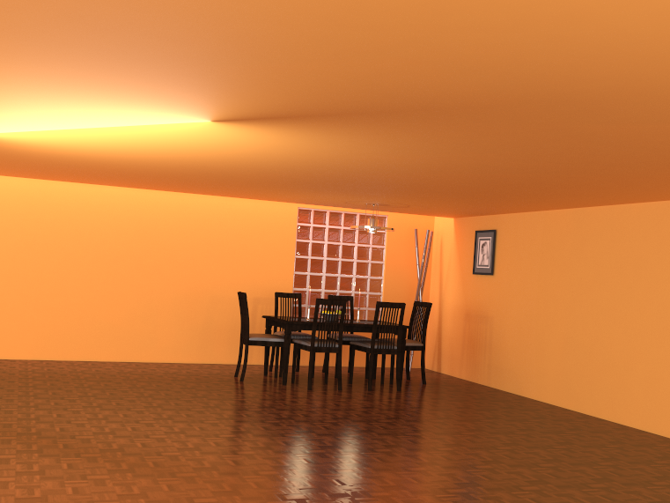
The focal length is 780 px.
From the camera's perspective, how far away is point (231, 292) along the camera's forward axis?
26.8ft

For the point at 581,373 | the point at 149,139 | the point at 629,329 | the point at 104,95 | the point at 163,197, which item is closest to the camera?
the point at 104,95

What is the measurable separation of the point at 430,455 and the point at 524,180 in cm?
191

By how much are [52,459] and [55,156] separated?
2357 millimetres

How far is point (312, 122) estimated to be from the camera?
362 centimetres

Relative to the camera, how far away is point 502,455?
469 centimetres

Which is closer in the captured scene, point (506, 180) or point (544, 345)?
point (506, 180)

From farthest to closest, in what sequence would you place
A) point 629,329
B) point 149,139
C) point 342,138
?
point 629,329 > point 149,139 > point 342,138

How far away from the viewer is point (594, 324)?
21.3ft

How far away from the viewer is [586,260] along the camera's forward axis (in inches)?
262

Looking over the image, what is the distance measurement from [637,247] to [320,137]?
3.23 m

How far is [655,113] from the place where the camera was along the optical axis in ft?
10.1

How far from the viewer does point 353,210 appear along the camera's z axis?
8.69 m

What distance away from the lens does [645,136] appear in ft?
11.6

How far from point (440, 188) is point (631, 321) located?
5.90 feet

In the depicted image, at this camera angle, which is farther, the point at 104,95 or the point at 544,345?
the point at 544,345

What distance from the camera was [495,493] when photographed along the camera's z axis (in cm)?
383

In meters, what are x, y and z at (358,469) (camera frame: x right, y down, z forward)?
(0.13, 1.15, 4.11)

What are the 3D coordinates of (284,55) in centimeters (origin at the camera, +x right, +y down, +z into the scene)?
(-16, -63, 253)

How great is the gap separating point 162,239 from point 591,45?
6161 millimetres

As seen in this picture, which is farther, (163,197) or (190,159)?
(163,197)

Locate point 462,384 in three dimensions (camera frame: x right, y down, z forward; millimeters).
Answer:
(1272, 1329, 7834)

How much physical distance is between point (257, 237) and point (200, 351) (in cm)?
134
